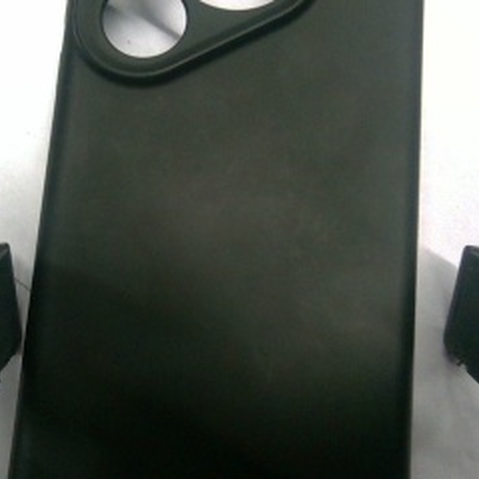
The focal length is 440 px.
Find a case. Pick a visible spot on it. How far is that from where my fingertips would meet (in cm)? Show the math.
Where the fingertips would meet: pixel (225, 264), depth ≈ 11.2 cm
Case: pixel (228, 200), depth ≈ 8.5 cm
Ahead = object depth - fingertip depth = 8.5 - 11.2 = -2.7 cm
Right of the fingertips ≈ -0.1 cm
Down from the fingertips ≈ -1.4 cm
Total distance = √(ahead² + right² + down²) = √((-2.7)² + (-0.1)² + (-1.4)²) = 3.0 cm
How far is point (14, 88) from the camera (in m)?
0.101
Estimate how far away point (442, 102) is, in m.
0.099
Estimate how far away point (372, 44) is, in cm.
8.8
